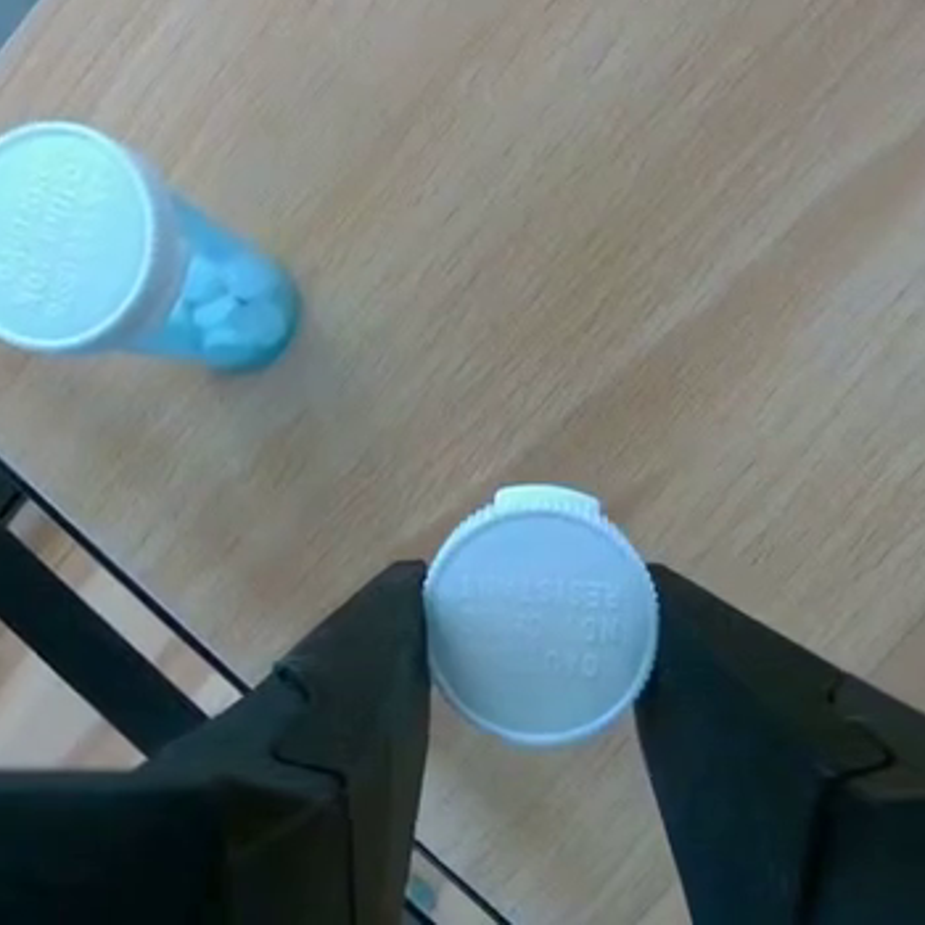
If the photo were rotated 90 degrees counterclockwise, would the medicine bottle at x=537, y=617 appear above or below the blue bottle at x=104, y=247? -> Above.
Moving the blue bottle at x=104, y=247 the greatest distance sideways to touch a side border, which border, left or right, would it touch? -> Right.
